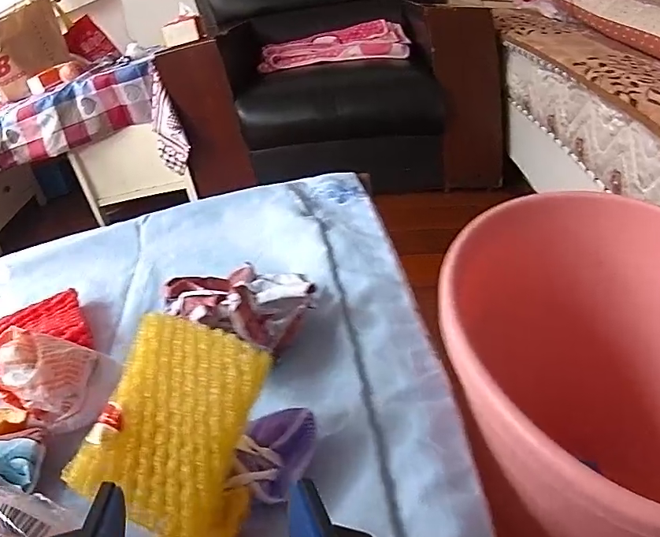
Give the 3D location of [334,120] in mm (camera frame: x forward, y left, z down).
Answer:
(1280, -27, -401)

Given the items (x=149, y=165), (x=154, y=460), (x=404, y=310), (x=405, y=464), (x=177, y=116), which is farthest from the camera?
(x=149, y=165)

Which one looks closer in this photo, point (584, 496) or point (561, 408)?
point (584, 496)

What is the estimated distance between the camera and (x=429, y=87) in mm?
1243

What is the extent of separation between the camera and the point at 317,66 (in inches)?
53.92

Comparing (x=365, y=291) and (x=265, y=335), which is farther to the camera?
(x=365, y=291)

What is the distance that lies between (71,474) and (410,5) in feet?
5.020

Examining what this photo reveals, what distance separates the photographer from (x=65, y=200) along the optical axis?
1.899 m

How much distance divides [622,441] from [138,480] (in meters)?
0.375

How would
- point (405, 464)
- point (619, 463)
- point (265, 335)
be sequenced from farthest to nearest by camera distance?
1. point (619, 463)
2. point (265, 335)
3. point (405, 464)

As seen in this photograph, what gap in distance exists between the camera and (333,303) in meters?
0.265

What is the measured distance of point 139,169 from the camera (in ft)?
4.786

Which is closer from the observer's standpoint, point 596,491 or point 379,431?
point 596,491

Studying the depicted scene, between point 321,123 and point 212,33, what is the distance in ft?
1.381

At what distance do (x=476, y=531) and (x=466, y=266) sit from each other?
13.1 centimetres

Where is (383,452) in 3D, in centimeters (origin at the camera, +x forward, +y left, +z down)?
(18.4, -2.3, 7.1)

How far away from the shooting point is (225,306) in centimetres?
21.9

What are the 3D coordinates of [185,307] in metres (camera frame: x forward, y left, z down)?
(0.240, 0.074, 0.019)

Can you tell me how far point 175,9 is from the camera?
1.674m

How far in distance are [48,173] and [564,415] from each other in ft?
7.165

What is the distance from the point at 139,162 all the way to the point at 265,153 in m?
0.424

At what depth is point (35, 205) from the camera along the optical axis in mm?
1919

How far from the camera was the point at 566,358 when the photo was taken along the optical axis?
326 mm
